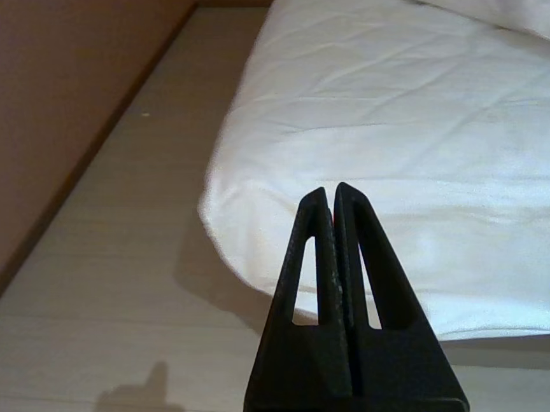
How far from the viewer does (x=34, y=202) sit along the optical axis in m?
1.23

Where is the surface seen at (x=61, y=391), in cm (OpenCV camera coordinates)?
(-46.0, 40.4, 90.5)

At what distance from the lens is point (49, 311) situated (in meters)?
1.05

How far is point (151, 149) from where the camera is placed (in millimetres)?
1481

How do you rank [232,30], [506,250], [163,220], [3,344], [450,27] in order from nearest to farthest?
1. [506,250]
2. [450,27]
3. [3,344]
4. [163,220]
5. [232,30]

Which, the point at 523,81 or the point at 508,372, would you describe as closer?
the point at 523,81

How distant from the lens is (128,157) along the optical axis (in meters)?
1.46

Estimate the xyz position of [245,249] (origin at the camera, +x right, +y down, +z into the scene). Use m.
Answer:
(-0.042, 0.065, 0.614)

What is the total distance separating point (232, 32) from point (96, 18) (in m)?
0.74

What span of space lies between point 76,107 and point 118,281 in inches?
25.82

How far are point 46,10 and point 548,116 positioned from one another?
134.3cm

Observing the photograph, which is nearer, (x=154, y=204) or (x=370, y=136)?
(x=370, y=136)

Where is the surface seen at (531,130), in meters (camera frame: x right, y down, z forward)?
(0.331, -0.097, 0.518)

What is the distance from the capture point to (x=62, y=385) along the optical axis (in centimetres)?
91.6

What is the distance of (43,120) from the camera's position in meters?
1.26

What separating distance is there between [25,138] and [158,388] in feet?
2.59

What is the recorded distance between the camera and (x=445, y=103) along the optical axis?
573 mm

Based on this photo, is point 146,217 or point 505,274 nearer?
point 505,274

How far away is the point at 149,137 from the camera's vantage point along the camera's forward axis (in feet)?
5.02

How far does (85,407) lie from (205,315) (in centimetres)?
30.9

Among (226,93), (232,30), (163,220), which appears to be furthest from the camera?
(232,30)

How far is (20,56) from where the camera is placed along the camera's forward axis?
1168mm

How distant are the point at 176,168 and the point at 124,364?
2.187 ft
